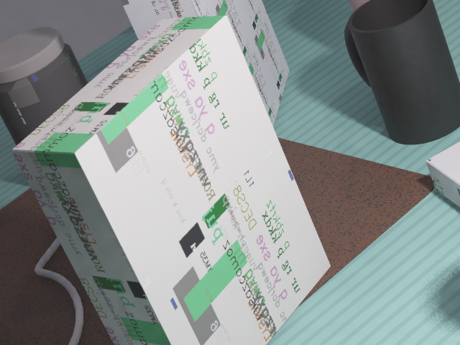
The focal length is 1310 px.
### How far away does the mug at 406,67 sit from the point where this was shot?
approx. 101.0 cm

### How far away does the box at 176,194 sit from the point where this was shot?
approx. 82.1 cm

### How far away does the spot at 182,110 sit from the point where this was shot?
approx. 82.1 cm

